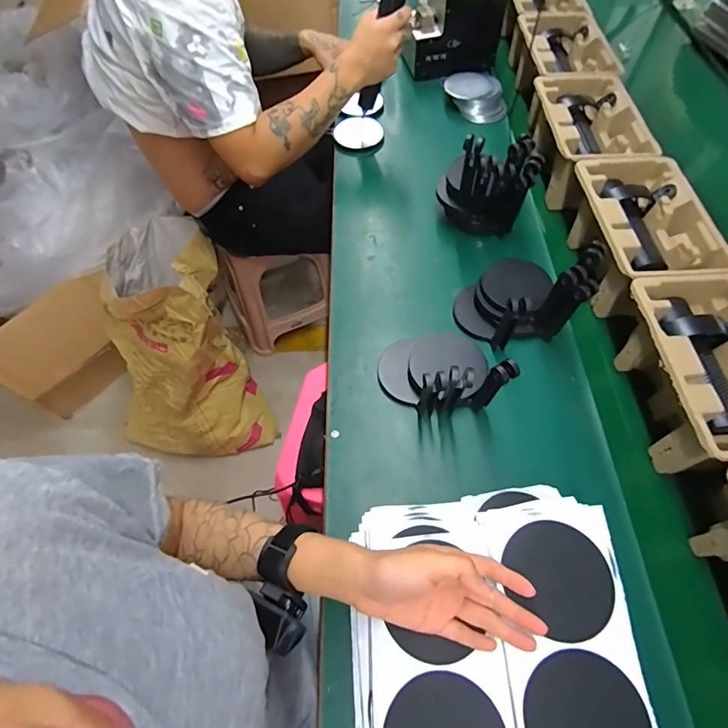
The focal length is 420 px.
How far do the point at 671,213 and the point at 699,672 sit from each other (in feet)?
1.807

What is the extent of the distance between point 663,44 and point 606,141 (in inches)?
30.84

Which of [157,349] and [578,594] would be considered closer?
[578,594]

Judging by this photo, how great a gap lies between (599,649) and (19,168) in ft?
5.554

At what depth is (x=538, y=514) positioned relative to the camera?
0.412 meters

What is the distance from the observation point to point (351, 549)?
35.1 centimetres

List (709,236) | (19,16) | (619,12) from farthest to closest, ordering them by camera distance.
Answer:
1. (619,12)
2. (19,16)
3. (709,236)

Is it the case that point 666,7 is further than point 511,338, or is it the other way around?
point 666,7

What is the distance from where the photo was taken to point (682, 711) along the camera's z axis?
0.387 m

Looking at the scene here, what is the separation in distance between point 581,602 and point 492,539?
8.4 centimetres

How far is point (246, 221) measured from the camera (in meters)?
0.950

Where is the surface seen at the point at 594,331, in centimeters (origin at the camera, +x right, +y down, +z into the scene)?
(33.7, -4.8, 61.3)

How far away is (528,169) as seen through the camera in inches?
22.50

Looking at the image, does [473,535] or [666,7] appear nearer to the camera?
[473,535]

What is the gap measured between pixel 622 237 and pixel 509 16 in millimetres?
688

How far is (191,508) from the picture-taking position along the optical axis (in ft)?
1.438

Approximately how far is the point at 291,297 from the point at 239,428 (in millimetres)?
553

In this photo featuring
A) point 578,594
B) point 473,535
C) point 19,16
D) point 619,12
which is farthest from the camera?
point 619,12

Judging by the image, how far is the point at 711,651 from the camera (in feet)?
1.416

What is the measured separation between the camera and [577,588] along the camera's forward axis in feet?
1.199

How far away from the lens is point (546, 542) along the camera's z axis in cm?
38.1

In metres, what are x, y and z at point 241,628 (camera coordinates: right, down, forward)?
(-0.084, 0.180, 0.285)

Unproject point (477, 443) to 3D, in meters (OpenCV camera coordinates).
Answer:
(0.143, 0.100, 0.524)
